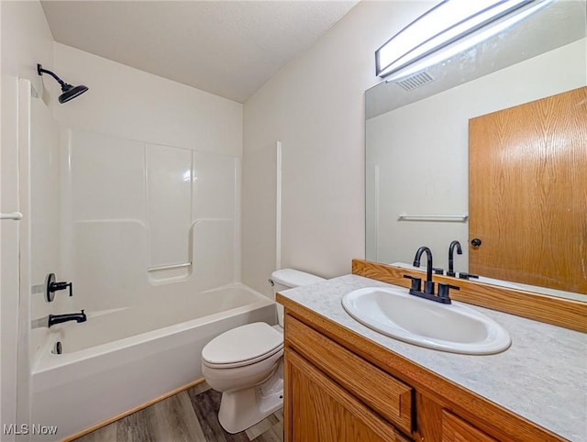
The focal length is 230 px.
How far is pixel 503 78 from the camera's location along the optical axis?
853 mm

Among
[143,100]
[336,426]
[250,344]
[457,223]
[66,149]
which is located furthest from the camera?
[143,100]

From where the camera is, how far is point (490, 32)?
89cm

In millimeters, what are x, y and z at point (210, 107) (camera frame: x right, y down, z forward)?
(-818, -1116, 2314)

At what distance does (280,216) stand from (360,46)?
1.26m

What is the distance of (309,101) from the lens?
5.46ft

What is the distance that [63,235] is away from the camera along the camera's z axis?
5.43 ft

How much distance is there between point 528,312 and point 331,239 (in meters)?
0.94

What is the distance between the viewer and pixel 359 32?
4.36ft

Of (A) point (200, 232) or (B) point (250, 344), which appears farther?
(A) point (200, 232)

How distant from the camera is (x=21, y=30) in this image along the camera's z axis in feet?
3.57

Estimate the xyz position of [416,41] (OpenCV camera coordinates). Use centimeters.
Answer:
(56, -81, 106)

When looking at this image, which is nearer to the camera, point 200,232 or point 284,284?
point 284,284

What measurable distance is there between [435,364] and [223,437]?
129 cm

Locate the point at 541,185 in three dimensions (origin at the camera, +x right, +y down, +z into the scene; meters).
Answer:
(0.81, -0.12, 0.77)

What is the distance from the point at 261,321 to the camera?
1851 mm

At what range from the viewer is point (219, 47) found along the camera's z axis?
1661 mm

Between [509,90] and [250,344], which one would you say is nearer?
[509,90]

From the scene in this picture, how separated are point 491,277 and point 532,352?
367 mm

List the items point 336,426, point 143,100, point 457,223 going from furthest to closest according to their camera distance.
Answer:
point 143,100 > point 457,223 > point 336,426

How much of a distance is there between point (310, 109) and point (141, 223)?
5.35 ft

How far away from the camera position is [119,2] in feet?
4.28

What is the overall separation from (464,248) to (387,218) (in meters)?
0.36
